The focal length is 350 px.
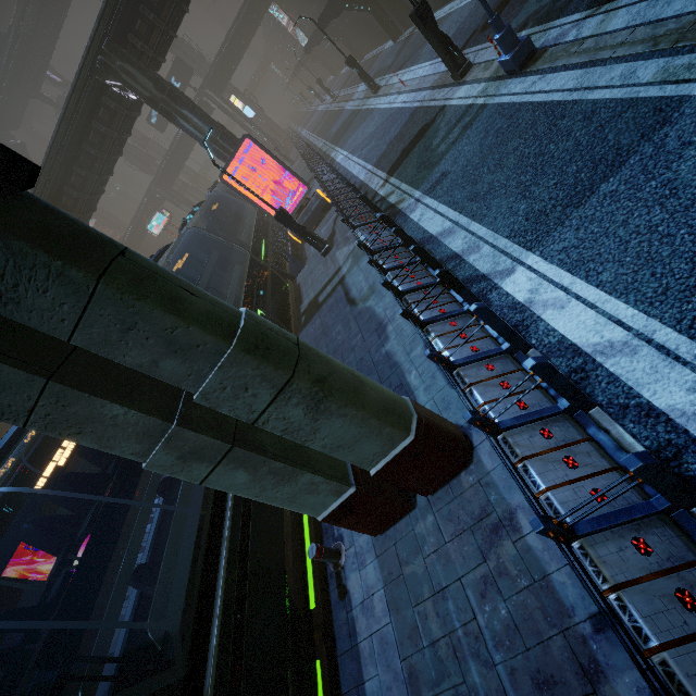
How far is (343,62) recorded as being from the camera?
43.3 meters

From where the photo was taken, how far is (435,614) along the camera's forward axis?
14.1 ft

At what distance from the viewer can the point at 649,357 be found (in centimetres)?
382

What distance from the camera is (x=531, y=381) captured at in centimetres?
441

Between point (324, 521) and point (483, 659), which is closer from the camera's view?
point (483, 659)

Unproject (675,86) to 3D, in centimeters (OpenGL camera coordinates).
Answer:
(487, 388, -517)

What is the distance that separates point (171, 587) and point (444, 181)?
34.0ft

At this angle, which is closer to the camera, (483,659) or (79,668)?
(483,659)

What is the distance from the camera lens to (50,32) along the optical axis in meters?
40.4

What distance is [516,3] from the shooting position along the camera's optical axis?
11.3m

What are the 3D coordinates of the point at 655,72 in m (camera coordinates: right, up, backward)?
(4.93, 4.43, -5.59)

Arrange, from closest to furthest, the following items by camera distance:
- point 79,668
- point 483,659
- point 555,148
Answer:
point 483,659
point 555,148
point 79,668

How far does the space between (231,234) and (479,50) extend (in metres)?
16.6

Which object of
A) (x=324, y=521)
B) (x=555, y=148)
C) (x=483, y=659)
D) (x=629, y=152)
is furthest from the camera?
(x=555, y=148)

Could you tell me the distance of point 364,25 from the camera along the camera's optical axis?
28.8 m

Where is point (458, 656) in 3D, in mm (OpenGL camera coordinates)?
(1237, -3456, -3900)

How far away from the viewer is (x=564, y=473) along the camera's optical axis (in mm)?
3398

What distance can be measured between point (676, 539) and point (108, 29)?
25977mm

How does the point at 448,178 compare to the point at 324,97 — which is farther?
the point at 324,97

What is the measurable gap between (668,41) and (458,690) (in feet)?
31.9

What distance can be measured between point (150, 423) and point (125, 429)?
249 millimetres

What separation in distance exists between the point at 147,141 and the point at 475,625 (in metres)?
76.5

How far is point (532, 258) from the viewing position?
576cm
